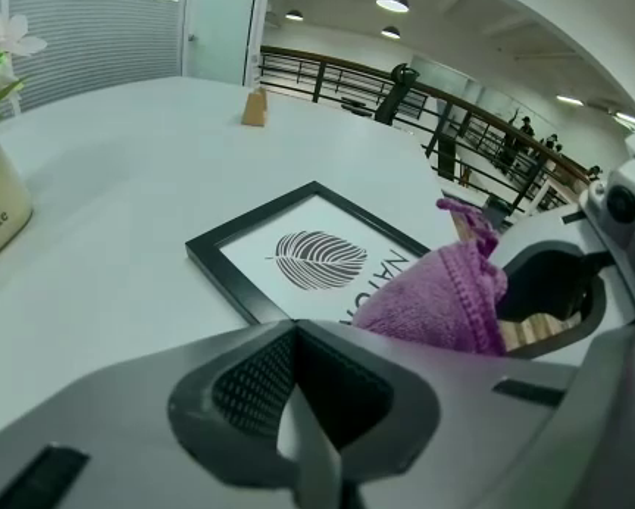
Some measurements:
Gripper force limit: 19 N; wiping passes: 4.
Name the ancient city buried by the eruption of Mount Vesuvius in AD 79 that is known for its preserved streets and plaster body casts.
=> The city was Pompeii.
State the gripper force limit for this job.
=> The gripper force limit is 19 N.
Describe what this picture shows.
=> A robotic gripper camera looks over a white table holding a black-framed leaf print, with a purple cloth held at the right and a railing and people in the background.
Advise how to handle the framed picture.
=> Hold it by the edges of its frame and avoid pressing on the front.
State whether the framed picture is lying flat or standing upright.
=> Lying flat
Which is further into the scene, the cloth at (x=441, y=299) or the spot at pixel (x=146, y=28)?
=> the spot at pixel (x=146, y=28)
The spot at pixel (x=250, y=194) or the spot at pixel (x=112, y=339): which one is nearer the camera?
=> the spot at pixel (x=112, y=339)
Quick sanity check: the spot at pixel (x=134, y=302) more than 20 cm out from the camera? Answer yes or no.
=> no
